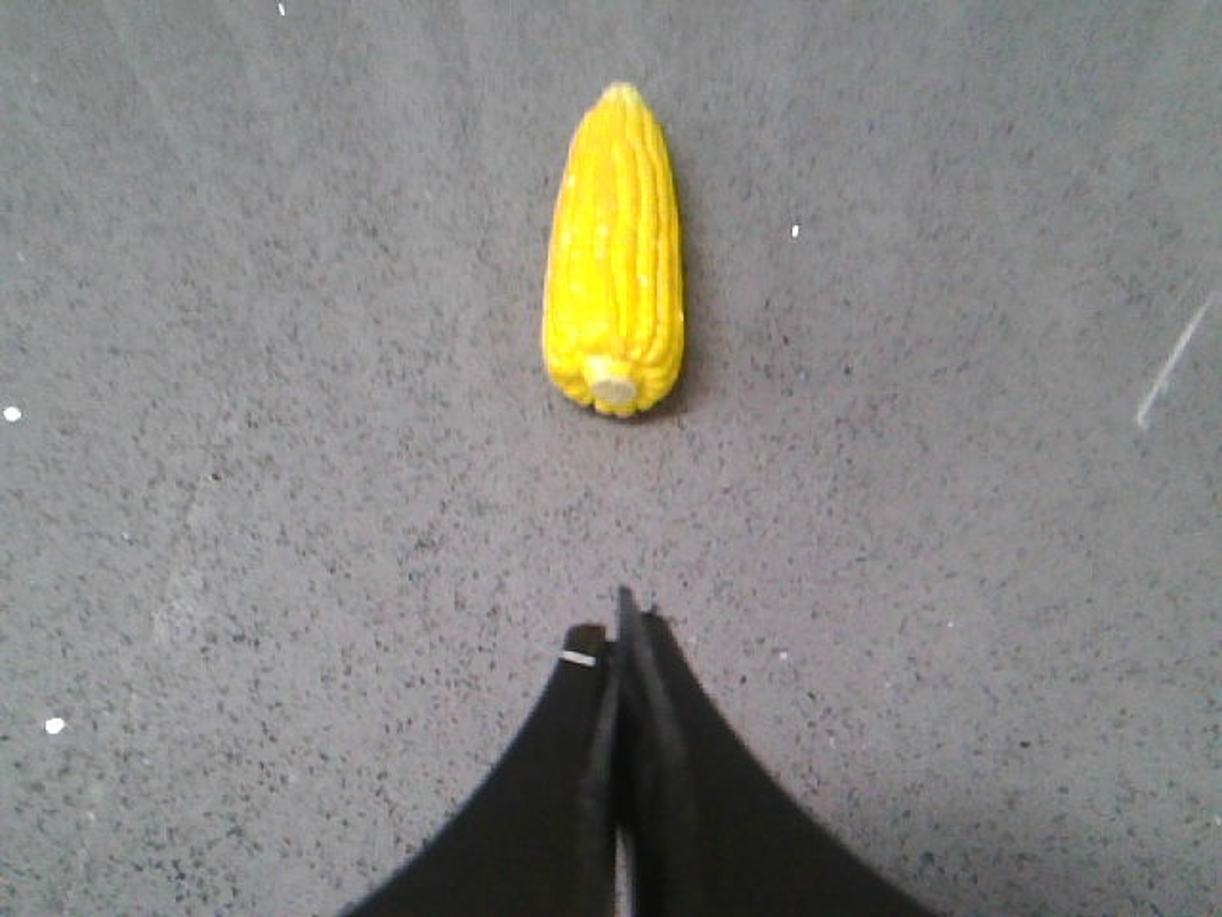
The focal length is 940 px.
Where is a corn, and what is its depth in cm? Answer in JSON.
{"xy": [613, 287], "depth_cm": 32.4}
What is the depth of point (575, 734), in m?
0.086
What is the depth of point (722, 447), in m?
0.337
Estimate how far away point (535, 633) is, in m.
0.296
